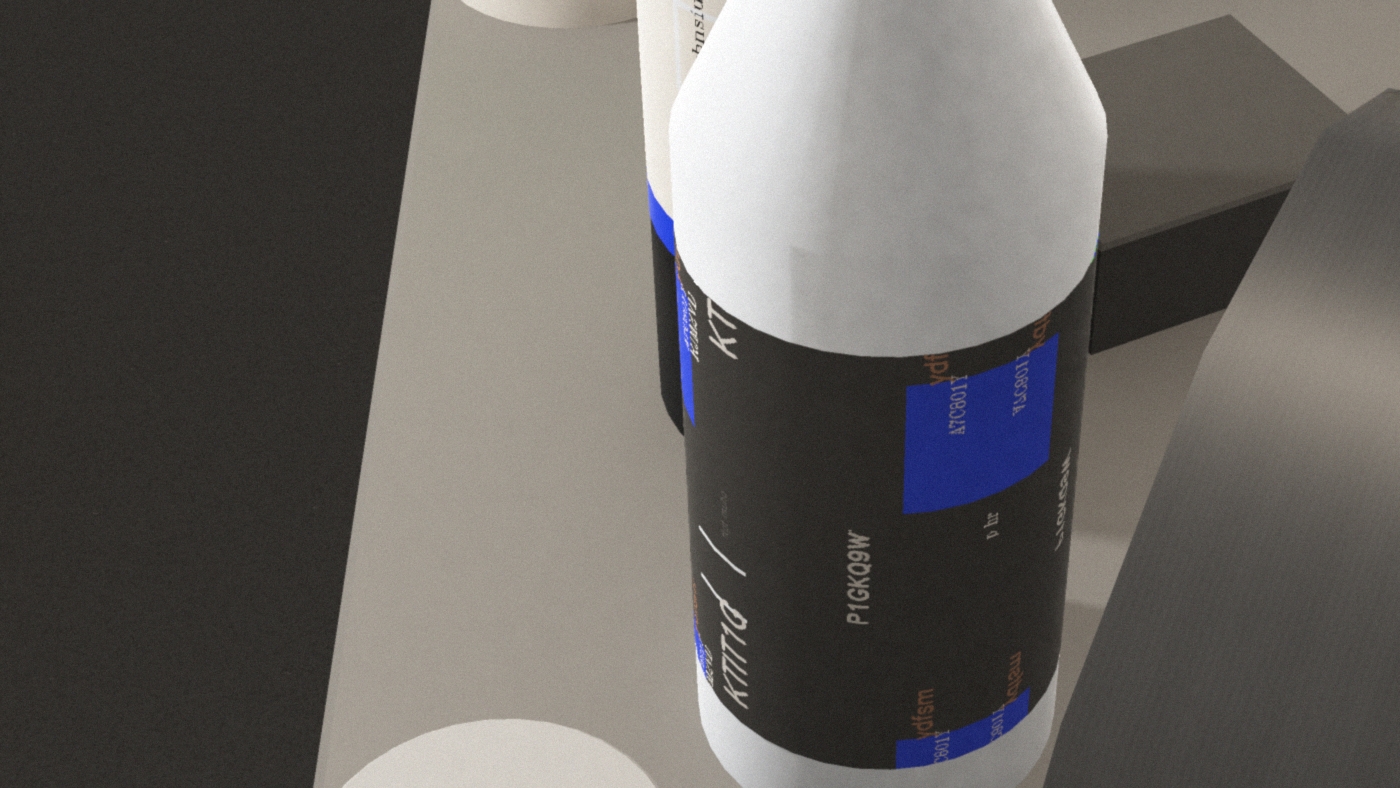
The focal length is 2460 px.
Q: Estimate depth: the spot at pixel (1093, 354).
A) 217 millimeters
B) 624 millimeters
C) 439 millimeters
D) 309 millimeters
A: C) 439 millimeters
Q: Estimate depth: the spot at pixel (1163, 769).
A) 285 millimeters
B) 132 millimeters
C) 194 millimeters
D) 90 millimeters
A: B) 132 millimeters
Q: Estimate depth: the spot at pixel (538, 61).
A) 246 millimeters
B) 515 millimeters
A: B) 515 millimeters
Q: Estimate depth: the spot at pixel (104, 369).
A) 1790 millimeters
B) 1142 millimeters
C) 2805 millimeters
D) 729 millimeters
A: A) 1790 millimeters
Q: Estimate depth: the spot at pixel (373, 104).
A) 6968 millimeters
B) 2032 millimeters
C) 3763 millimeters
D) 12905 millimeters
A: B) 2032 millimeters
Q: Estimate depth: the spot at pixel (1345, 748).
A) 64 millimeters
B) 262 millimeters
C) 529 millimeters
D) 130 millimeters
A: D) 130 millimeters
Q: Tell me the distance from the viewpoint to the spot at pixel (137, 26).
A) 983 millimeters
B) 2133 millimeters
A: B) 2133 millimeters
